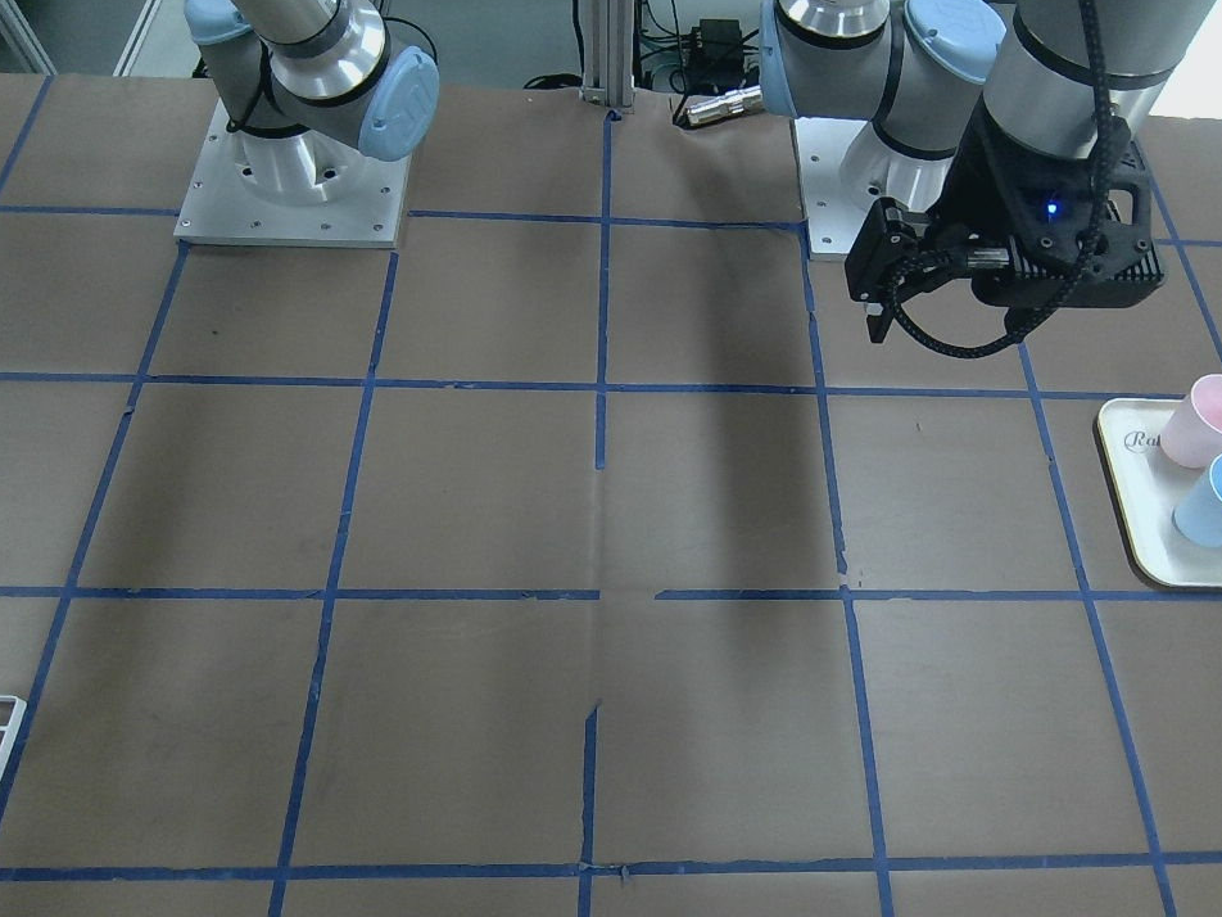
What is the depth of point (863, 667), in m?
0.831
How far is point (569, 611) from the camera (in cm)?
84.0
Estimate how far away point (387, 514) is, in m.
0.888
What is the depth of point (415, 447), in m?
0.926
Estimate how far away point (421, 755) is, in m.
0.772
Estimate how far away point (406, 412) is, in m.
0.944
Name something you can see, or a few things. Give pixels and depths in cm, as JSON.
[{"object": "pink cup on tray", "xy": [1220, 410], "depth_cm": 93.7}]
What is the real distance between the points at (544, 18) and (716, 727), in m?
2.110
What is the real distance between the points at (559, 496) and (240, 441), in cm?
33.3
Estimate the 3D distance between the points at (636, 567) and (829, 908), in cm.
33.8
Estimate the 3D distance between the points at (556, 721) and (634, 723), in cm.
6.9
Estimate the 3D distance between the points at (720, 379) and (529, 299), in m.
0.243
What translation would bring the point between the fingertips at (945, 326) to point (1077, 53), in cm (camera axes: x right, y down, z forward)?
-0.7, -8.4, -20.4
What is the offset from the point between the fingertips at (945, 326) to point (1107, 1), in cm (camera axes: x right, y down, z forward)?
-0.5, -9.5, -22.6
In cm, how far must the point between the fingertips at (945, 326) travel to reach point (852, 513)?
35.5
